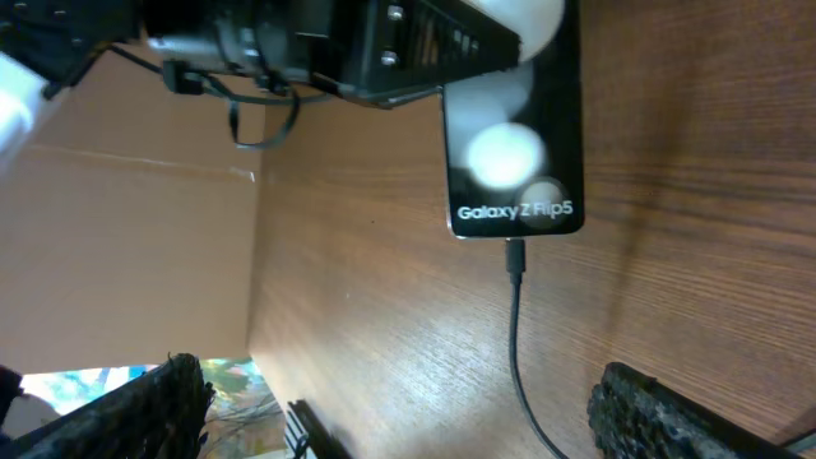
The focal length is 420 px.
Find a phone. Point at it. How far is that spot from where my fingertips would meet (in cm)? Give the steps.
Where the fingertips would meet: at (403, 380), depth ≈ 9.5 cm
Phone: at (517, 128), depth ≈ 21.0 cm
Forward = object depth - fingertip depth = 21.0 - 9.5 = 11.5 cm
Right of the fingertips ≈ 5.7 cm
Down from the fingertips ≈ -8.6 cm
Total distance = sqrt(forward^2 + right^2 + down^2) = sqrt(11.5^2 + 5.7^2 + (-8.6)^2) = 15.4 cm
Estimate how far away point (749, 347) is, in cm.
17.5
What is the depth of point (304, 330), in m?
0.61
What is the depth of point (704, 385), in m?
0.19
